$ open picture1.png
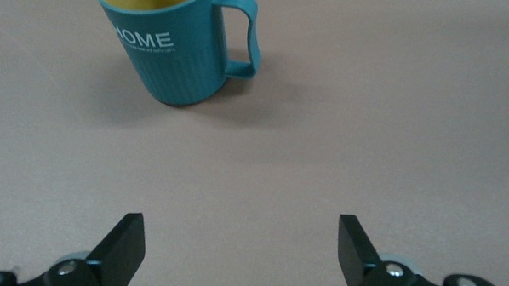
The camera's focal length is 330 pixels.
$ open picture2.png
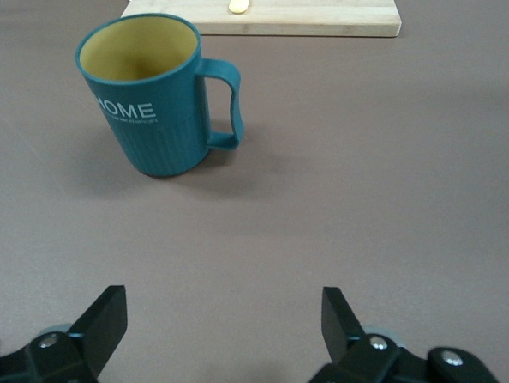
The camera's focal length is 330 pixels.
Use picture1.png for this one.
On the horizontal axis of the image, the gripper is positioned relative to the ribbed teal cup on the right.
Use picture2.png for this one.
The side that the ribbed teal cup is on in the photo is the left.
